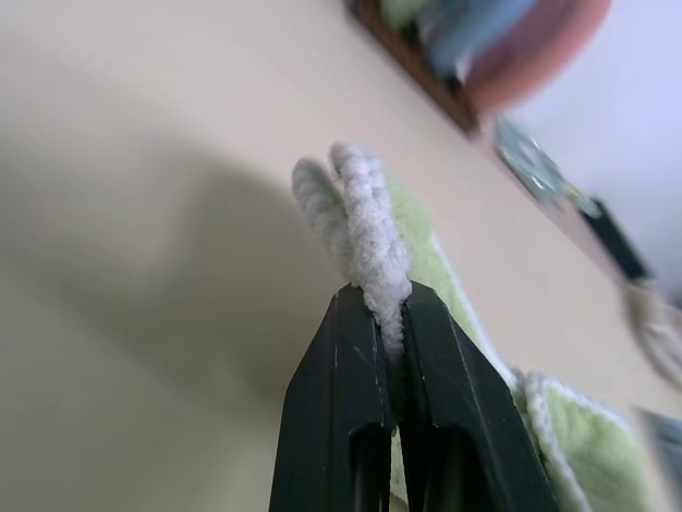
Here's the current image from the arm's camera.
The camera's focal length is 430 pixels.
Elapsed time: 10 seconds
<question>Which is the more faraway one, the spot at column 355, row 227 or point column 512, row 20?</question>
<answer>point column 512, row 20</answer>
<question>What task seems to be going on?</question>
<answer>Picking up a green cloth</answer>
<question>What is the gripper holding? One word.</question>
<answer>Cloth</answer>
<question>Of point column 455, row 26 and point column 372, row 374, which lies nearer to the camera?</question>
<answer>point column 372, row 374</answer>
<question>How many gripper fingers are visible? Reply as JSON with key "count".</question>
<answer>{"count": 2}</answer>
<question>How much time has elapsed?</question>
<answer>10 seconds have elapsed.</answer>
